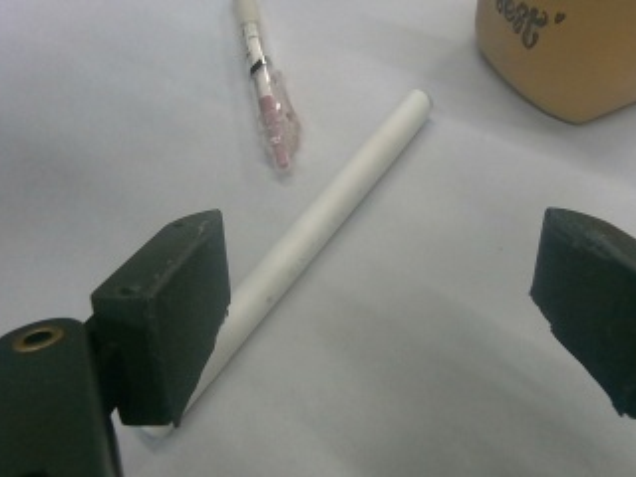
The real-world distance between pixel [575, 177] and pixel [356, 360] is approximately 10 cm.
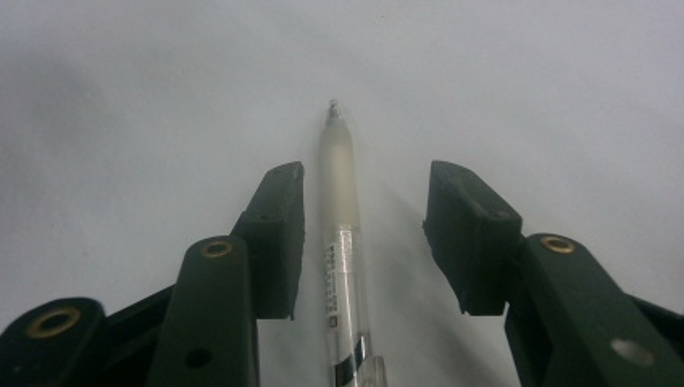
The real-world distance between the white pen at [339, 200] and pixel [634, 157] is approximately 11 cm.
